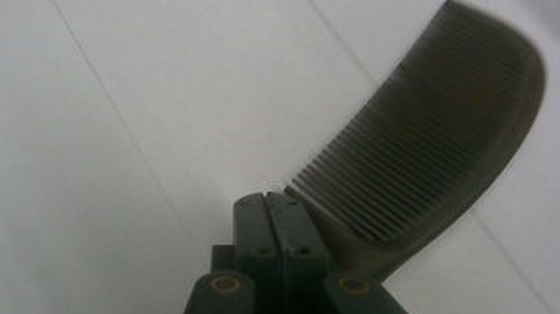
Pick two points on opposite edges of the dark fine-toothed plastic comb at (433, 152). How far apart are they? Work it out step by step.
Real span ≈ 5.1 cm
Edges: (371, 99), (480, 193)
Span in the image = √((480 - 371)² + (193 - 99)²) = 144 px
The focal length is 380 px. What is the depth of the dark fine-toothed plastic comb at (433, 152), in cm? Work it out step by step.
Depth = focal length · real span / span in the image = 380 · 5.1 / 144 = 13.5 cm
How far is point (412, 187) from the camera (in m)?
0.131
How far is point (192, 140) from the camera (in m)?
0.148
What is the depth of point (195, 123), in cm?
15.0
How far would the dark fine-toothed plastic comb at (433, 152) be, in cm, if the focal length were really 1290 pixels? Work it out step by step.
Depth = focal length · real span / span in the image = 1290 · 5.1 / 144 = 45.7 cm
